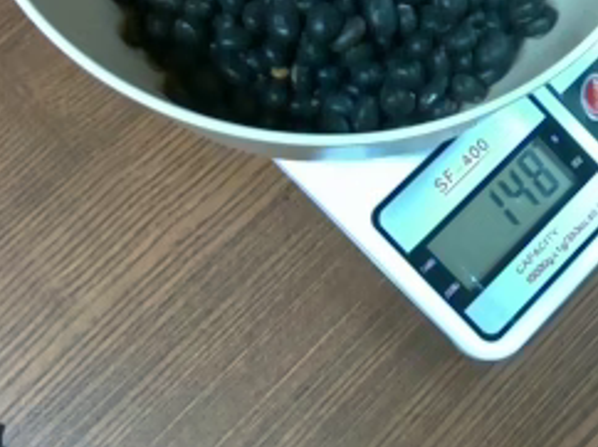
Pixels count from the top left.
Based on the photo, the length of the display is estimated at 5.1 centimeters.
Width-wise, the display comes in at 2.1 centimeters.
The depth of the display is 25.8 centimeters.
